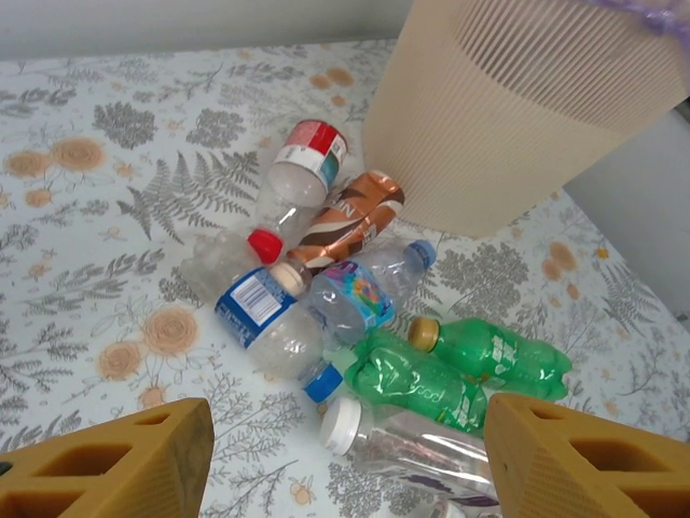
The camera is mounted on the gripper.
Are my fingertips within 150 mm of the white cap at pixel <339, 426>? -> nope
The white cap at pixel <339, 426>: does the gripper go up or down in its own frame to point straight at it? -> down
